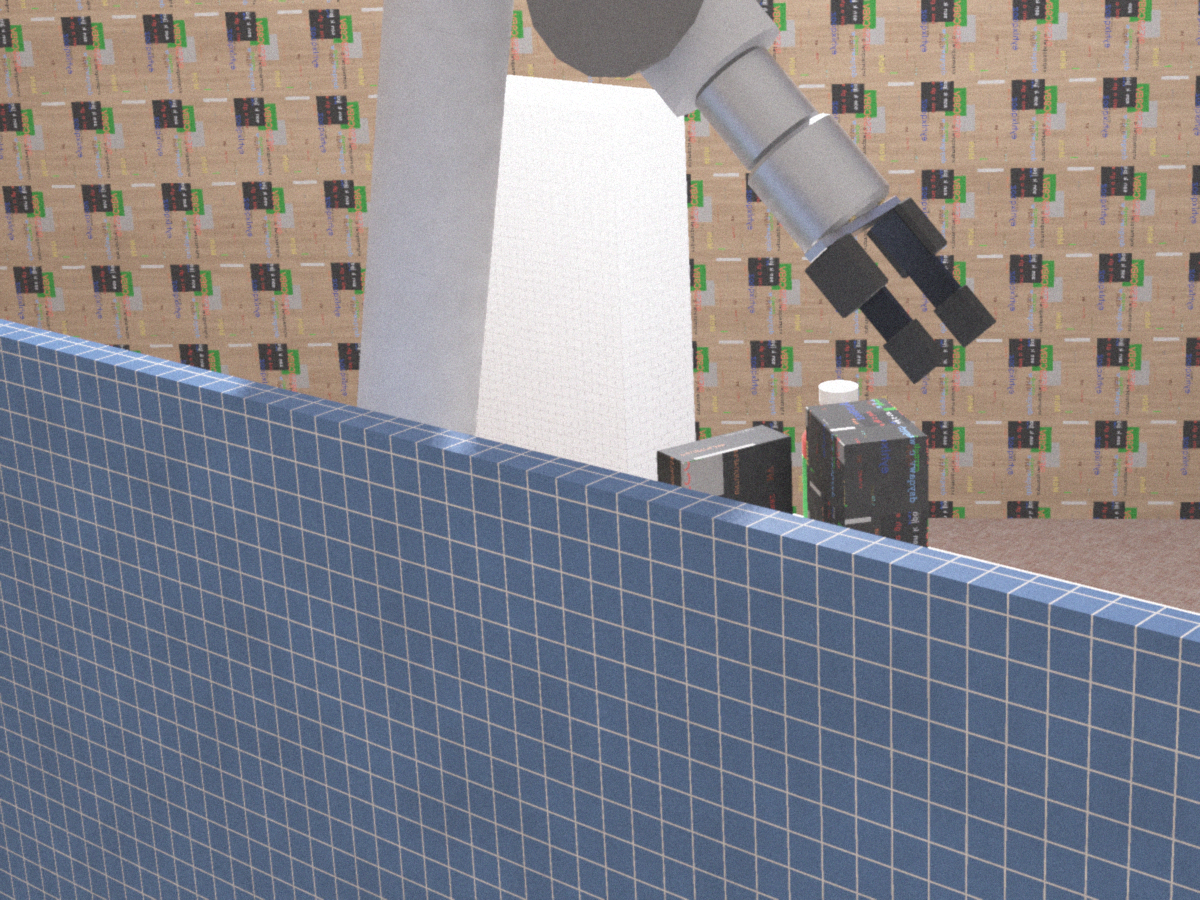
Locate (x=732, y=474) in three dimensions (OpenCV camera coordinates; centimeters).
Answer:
(9.1, 1.7, 155.2)

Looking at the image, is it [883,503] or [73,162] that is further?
[73,162]

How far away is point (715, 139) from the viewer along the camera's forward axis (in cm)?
397.4

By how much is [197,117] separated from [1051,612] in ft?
11.521

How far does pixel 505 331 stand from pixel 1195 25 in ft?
5.193

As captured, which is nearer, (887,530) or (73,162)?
(887,530)

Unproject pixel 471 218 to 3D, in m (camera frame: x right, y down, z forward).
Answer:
(-0.075, -0.136, 1.328)

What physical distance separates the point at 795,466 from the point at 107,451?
3091mm

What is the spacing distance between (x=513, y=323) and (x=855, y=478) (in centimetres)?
130.0

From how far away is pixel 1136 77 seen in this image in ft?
12.591

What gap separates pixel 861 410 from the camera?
5.305 feet

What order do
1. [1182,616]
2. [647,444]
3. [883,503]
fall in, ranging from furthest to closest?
1. [647,444]
2. [883,503]
3. [1182,616]

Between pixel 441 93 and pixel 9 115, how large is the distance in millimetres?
3048

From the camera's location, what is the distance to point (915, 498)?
1.568 meters

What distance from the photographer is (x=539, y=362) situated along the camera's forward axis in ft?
9.183

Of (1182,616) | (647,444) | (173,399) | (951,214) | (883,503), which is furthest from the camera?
(951,214)

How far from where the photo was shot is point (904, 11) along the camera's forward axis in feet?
12.654

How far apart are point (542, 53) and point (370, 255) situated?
8.786ft

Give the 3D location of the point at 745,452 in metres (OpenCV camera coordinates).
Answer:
(0.100, 0.002, 1.554)

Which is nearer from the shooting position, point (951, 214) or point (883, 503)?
point (883, 503)

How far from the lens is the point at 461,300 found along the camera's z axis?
134.7 cm

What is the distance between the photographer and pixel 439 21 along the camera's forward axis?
1274 millimetres

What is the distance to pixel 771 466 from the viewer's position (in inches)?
61.76
